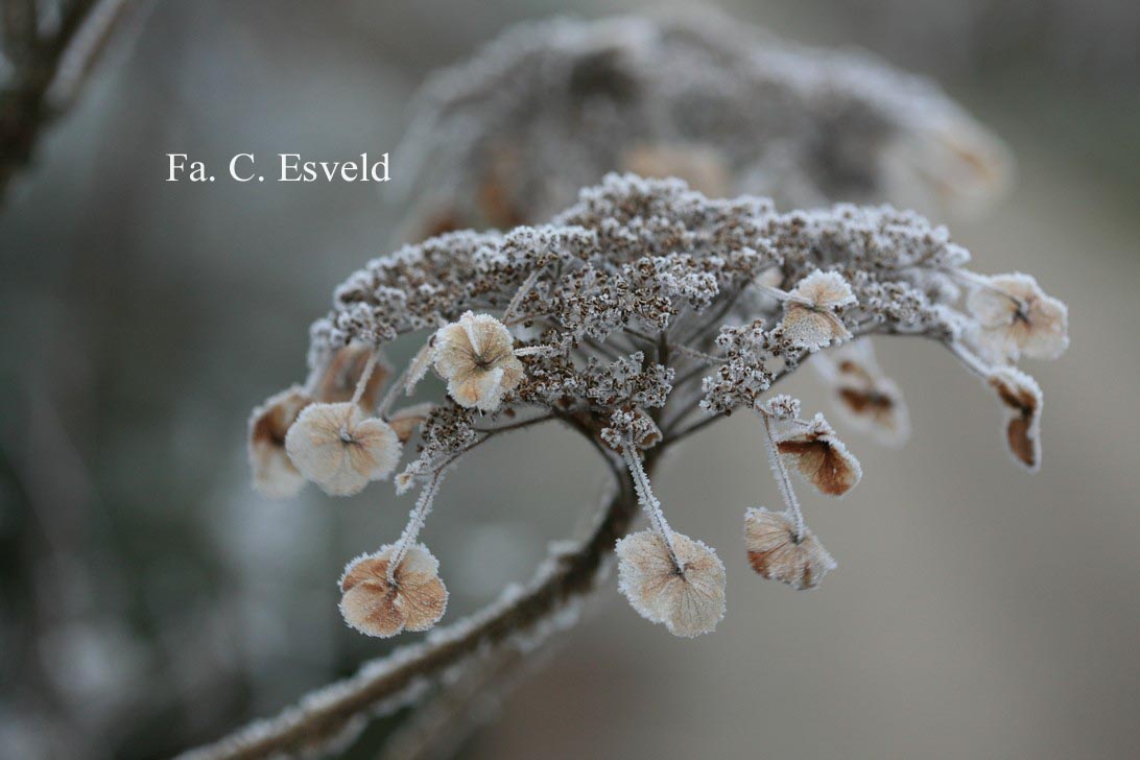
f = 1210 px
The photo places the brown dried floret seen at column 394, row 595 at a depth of 9 inches.
